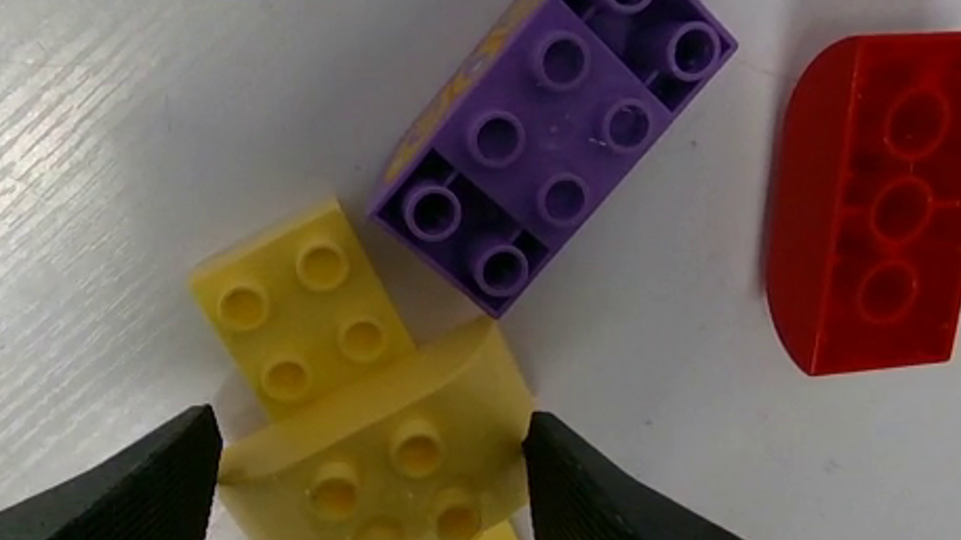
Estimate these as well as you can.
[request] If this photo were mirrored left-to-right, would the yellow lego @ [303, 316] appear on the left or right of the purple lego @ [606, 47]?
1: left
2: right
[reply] 2: right
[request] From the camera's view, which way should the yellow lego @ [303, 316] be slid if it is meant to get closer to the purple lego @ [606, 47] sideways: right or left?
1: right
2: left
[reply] 1: right
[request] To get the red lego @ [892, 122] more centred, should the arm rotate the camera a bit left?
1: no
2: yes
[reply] 1: no
